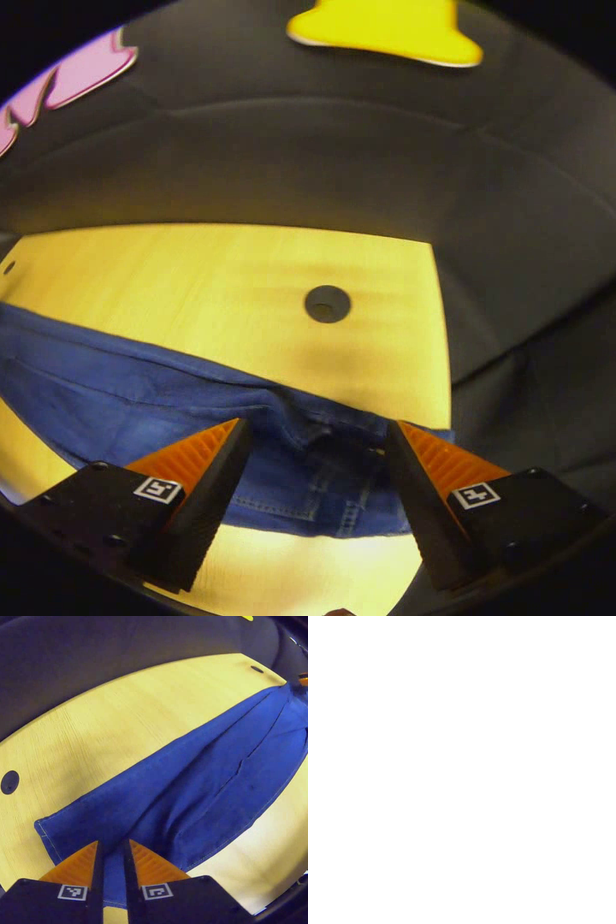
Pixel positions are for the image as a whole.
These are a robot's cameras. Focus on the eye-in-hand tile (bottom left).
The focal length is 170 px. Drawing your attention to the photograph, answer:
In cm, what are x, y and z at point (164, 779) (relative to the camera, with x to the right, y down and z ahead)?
(1.6, 1.6, 24.0)

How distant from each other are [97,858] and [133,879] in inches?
1.66

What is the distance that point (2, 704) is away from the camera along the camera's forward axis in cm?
17.6

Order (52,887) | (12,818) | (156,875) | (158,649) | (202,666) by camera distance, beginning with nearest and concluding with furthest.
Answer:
(52,887), (156,875), (12,818), (158,649), (202,666)

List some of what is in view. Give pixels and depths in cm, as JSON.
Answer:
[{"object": "table", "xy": [92, 725], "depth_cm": 28.0}, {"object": "cuffs", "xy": [72, 833], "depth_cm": 20.0}]

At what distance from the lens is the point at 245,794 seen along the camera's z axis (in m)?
0.234

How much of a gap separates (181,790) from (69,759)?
19.0 centimetres

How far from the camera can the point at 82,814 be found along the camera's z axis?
21.2 centimetres

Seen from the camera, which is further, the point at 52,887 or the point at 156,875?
the point at 156,875

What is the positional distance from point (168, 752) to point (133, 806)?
10.8 cm

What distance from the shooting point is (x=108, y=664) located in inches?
10.37

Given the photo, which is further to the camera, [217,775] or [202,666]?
[202,666]

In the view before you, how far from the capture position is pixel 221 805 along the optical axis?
0.739 ft

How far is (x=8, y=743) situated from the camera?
0.834 ft

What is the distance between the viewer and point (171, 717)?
29.2 centimetres

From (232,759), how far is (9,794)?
40.1 centimetres

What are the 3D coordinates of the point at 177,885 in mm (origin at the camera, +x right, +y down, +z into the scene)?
(18, 68, 68)

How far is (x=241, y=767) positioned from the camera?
25.0 centimetres
